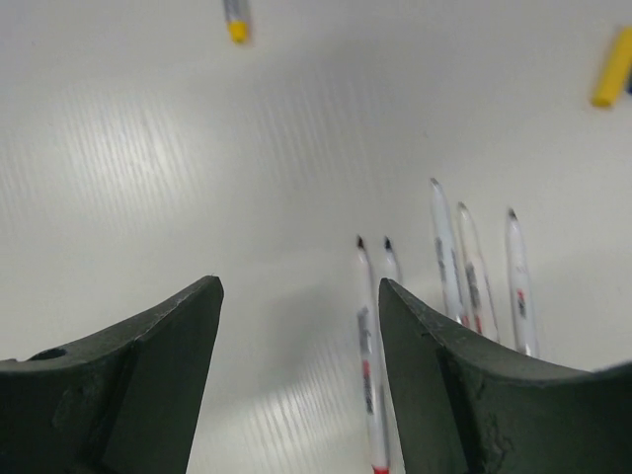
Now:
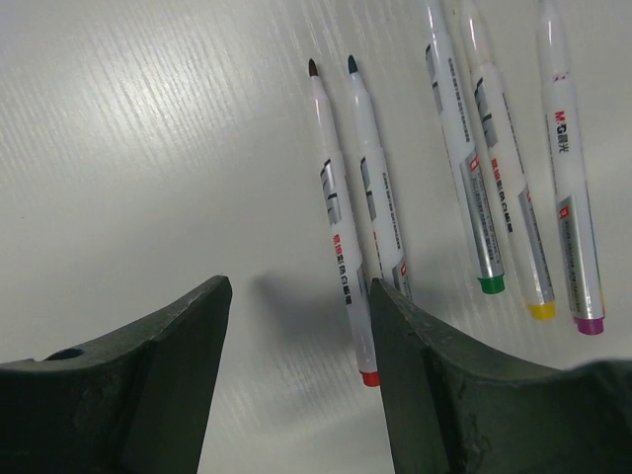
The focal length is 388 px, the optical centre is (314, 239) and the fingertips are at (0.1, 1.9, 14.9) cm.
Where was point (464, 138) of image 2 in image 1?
[459, 302]
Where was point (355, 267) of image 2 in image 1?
[377, 385]
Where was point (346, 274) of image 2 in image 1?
[370, 389]
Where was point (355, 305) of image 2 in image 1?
[375, 413]
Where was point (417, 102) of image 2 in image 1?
[428, 272]
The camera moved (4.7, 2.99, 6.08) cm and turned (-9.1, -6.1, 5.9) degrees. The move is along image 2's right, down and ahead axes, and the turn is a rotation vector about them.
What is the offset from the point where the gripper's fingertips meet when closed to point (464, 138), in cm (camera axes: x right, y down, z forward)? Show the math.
Match in image 1: (459, 302)
Lens distortion: small
With the camera's turn undone = (459, 302) rotated by (9.1, 6.1, -5.9) degrees = (509, 223)
Disparity in y = 223 - 138 = 85 px
Pixels from centre = 223 - 239 = -16 px
Depth = (focal length × move down - pixels from centre × move ahead) / disparity = (388 × 2.99 - (-16) × 6.08) / 85 = (1160.12 - (-97.28)) / 85 = 1257.4 / 85 = 14.8 cm
Right of the camera = (x - centre x) × depth / focal length = (464 - 314) × 14.8 / 388 = 5.7 cm
Down from the camera = (y - centre y) × depth / focal length = (138 - 239) × 14.8 / 388 = -3.9 cm
From the fingertips = (right, down, depth) - fingertips = (5.7, -3.9, 14.8) - (0.1, 1.9, 14.9) = (5.6, -5.8, -0.1) cm
Between the fingers? no
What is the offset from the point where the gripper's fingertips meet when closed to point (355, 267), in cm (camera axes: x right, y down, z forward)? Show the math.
Match in image 1: (377, 385)
Lens distortion: small
With the camera's turn undone = (377, 385) rotated by (9.1, 6.1, -5.9) degrees = (428, 312)
Disparity in x = 428 - 355 = 73 px
Pixels from centre = 428 - 314 = 114 px
Depth = (focal length × move right - pixels from centre × move ahead) / disparity = (388 × 4.7 - 114 × 6.08) / 73 = (1823.6 - 693.12) / 73 = 1130.48 / 73 = 15.5 cm
Right of the camera = (x - centre x) × depth / focal length = (355 - 314) × 15.5 / 388 = 1.6 cm
Down from the camera = (y - centre y) × depth / focal length = (267 - 239) × 15.5 / 388 = 1.1 cm
From the fingertips = (right, down, depth) - fingertips = (1.6, 1.1, 15.5) - (0.1, 1.9, 14.9) = (1.5, -0.8, 0.6) cm
Between the fingers? maybe
